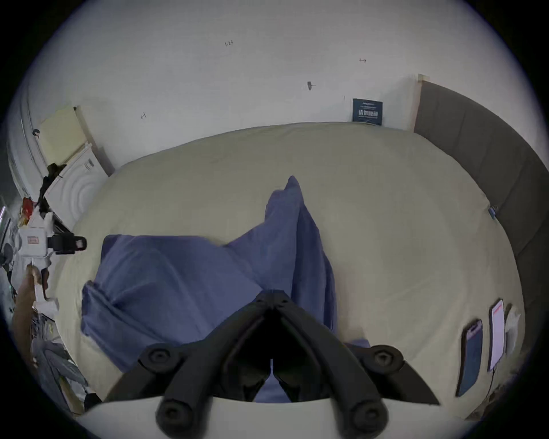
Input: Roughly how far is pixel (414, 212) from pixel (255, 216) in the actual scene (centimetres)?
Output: About 33.9 centimetres
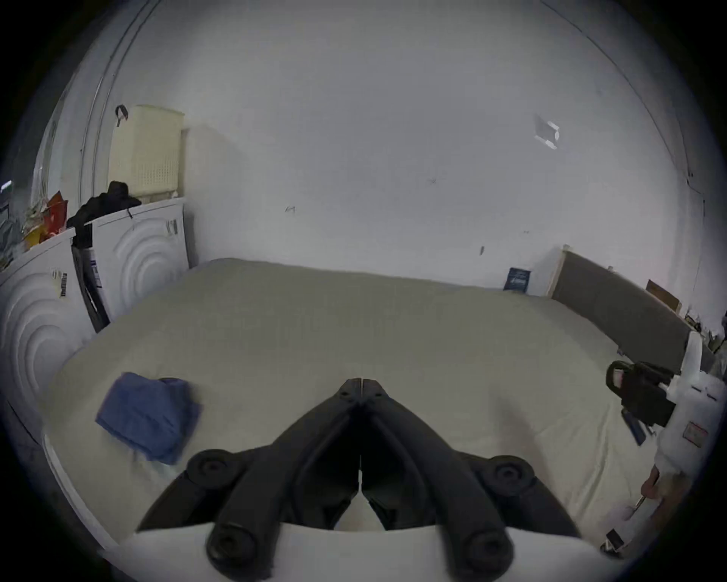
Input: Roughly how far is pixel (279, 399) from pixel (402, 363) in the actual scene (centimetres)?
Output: About 27.3 centimetres
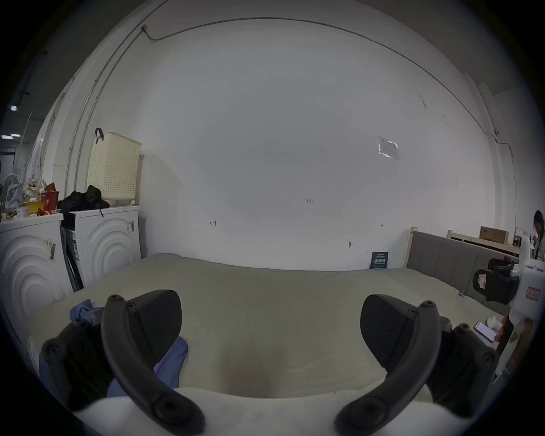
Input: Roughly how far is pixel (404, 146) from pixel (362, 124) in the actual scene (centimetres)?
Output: About 47.8 centimetres
